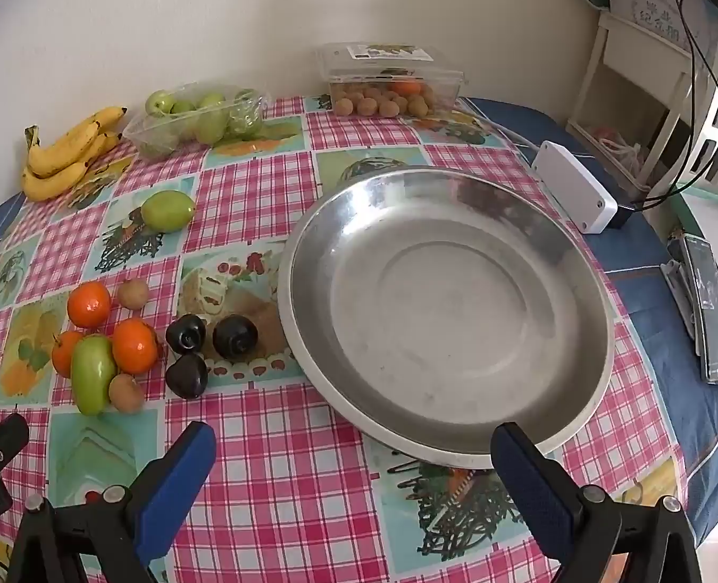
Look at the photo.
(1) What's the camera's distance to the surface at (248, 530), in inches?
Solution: around 5.3 in
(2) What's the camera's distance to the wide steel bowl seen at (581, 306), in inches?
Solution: around 8.3 in
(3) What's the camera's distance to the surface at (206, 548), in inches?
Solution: around 4.9 in
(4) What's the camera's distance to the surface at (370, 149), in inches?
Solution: around 13.3 in
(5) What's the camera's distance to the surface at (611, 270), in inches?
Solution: around 10.2 in
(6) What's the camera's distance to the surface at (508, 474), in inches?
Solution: around 3.2 in
